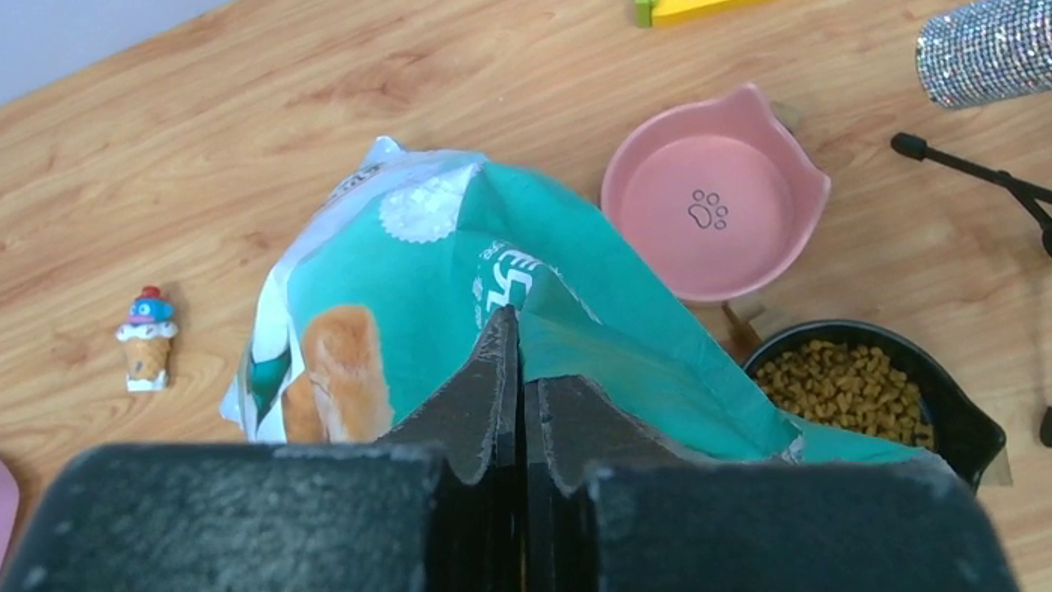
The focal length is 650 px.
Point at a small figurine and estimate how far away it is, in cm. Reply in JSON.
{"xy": [146, 334], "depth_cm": 48.4}
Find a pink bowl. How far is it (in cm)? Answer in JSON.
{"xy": [716, 188], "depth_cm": 42.1}
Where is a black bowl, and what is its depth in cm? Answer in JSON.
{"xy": [968, 433], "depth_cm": 32.7}
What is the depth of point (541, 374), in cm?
10.5
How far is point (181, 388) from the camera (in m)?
0.500
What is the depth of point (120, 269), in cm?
54.3
